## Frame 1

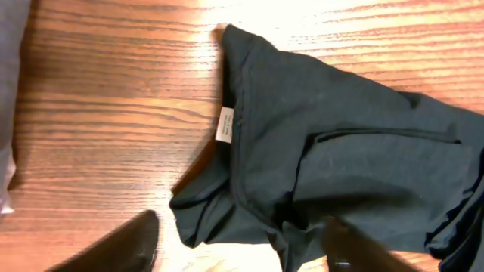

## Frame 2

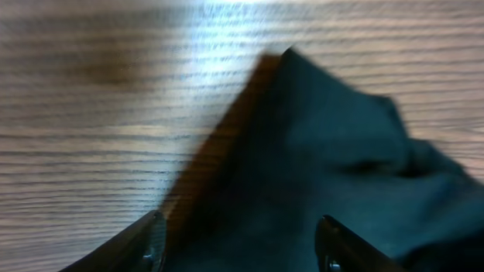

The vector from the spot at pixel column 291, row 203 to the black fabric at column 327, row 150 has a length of 0.040 m.
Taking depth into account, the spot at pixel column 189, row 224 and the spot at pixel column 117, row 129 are 0.078 m apart.
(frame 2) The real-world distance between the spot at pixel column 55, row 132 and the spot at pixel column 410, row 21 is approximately 0.227 m.
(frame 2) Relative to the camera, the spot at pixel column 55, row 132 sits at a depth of 0.130 m.
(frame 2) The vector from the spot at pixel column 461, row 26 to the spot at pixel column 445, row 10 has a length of 0.022 m.
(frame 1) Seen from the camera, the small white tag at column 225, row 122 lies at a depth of 0.193 m.
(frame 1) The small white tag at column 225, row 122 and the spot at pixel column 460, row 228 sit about 0.276 m from each other.
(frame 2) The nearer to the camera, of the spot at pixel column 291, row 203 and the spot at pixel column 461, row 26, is the spot at pixel column 291, row 203.
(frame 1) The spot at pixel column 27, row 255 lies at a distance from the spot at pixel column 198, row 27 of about 0.236 m.
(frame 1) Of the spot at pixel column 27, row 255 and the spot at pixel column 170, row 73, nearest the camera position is the spot at pixel column 170, row 73.
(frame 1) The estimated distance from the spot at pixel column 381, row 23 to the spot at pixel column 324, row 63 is 0.053 m.
